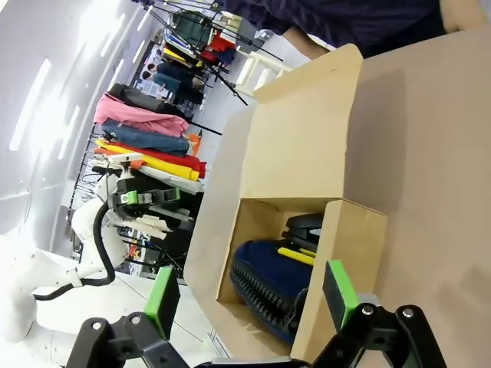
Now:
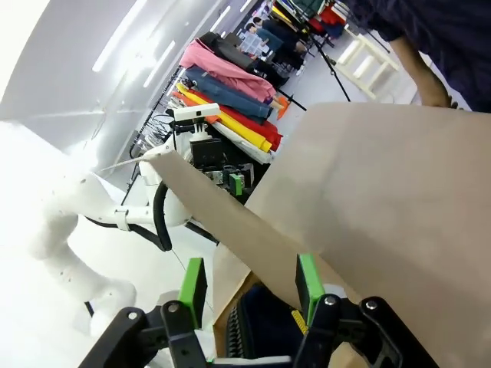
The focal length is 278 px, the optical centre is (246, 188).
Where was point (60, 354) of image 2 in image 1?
out of view
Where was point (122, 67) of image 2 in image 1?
[36, 142]
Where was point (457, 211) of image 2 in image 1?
[370, 123]
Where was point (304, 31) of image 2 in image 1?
[198, 65]
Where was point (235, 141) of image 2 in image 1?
[164, 179]
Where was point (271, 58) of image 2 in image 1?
[172, 101]
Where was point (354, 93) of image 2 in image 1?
hidden
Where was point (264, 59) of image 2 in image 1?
[166, 102]
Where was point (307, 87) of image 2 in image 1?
[213, 118]
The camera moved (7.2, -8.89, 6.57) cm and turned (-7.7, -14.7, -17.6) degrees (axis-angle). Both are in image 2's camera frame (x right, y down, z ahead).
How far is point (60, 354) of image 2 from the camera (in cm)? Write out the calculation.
Match in image 1: out of view, so can't triangulate
Depth by eye ≈ 145.2 cm
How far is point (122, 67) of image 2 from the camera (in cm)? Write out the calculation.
Match in image 1: (36, 142)
Lens distortion: too large to triangulate
Depth by eye ≈ 344.0 cm
